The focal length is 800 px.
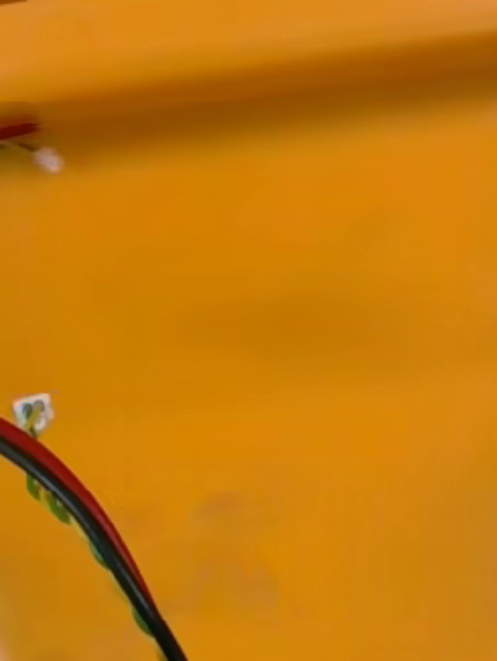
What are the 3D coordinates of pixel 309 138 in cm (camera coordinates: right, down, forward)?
(1.5, -4.8, 20.3)

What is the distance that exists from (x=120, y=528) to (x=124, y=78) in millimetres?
137

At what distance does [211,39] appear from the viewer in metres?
0.134

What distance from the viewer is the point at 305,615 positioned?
0.790 ft

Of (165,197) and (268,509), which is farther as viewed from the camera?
(268,509)

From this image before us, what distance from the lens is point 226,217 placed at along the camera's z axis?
0.679 ft

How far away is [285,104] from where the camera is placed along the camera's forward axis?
0.200 meters

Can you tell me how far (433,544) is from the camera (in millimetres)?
237

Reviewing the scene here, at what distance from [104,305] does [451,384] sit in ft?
0.319

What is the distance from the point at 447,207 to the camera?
0.690 ft

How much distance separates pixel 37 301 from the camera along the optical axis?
0.685 ft

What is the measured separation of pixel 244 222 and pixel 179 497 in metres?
0.080

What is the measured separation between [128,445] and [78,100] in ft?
0.352

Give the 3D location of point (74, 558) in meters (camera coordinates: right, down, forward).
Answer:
(-0.051, 0.067, 0.230)

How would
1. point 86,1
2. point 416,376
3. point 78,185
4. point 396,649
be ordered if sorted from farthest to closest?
point 396,649 > point 416,376 > point 78,185 > point 86,1

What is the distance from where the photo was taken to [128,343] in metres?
0.214

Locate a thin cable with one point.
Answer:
[72,503]

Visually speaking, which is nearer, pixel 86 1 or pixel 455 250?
pixel 86 1
